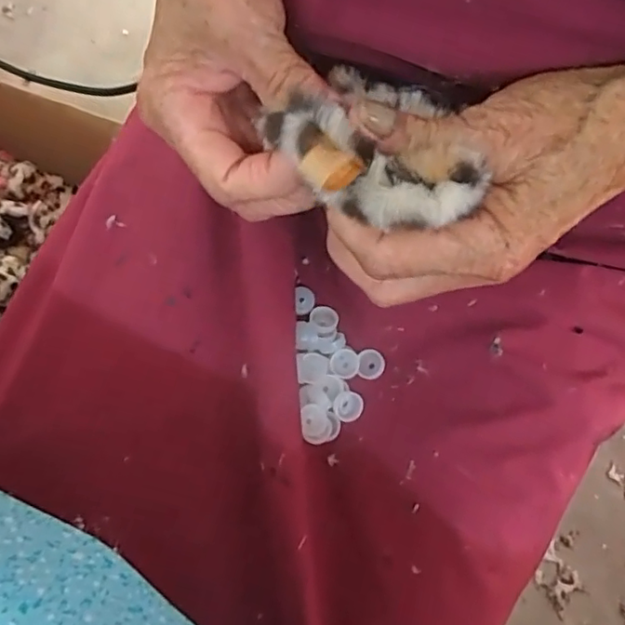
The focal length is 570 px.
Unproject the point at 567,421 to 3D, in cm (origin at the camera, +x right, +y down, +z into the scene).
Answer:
(12.8, 5.5, 28.6)

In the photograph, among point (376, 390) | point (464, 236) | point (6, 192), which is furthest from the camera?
point (6, 192)

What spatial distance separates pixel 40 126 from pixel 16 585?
0.792m

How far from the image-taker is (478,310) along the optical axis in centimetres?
28.9

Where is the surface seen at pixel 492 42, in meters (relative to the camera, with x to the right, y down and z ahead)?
(0.064, -0.096, 0.202)

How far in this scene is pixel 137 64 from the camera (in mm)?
1081

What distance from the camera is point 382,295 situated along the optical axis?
238mm

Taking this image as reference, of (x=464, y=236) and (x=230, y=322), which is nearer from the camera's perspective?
(x=464, y=236)

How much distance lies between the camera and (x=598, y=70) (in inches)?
7.85

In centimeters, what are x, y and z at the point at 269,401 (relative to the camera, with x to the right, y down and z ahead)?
(-2.1, 4.4, 28.1)

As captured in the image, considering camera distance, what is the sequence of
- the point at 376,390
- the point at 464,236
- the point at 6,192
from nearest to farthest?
the point at 464,236 → the point at 376,390 → the point at 6,192

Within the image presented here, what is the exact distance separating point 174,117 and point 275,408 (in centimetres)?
14.1

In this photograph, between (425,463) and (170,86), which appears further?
(425,463)

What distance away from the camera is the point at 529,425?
0.939ft

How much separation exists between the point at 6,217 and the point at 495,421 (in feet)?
2.505

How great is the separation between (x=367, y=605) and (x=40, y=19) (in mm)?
1192

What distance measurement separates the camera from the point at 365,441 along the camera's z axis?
1.018 ft

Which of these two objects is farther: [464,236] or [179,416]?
[179,416]

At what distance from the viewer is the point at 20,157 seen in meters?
0.878

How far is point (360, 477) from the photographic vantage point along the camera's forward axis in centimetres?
30.2

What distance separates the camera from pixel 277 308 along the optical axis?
293mm

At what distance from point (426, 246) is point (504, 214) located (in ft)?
0.095

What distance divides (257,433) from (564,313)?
16.9cm
